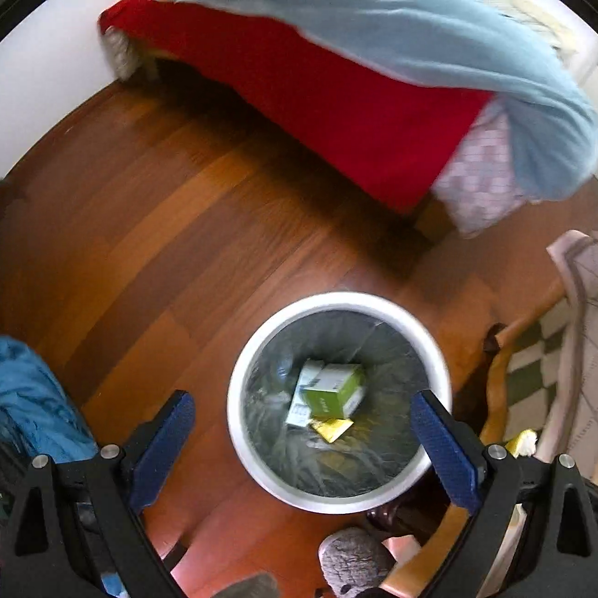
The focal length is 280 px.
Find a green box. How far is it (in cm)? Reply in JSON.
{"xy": [334, 395], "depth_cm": 43.6}
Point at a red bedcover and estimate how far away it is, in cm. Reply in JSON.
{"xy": [390, 134], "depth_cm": 42.7}
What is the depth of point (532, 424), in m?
0.278
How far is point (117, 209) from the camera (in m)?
0.629
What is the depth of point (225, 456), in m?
0.498
